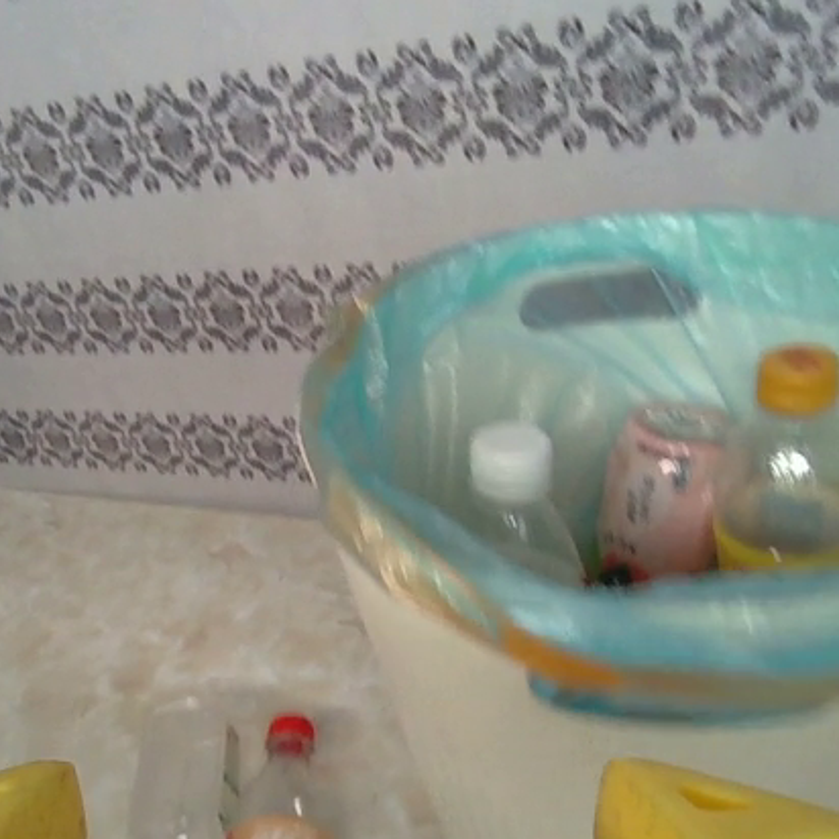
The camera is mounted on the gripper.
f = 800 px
Direction to move the gripper sideways, toward the pink bottle seen at <664, 479>: right.
If the orange-capped bottle seen at <793, 457> were picked up and set down at the white-capped bottle seen at <512, 479>, it would have traveled across the image to the left.
In this picture, the pink bottle seen at <664, 479> is positioned, with respect to the blue-green bag seen at <385, 438>, to the right.
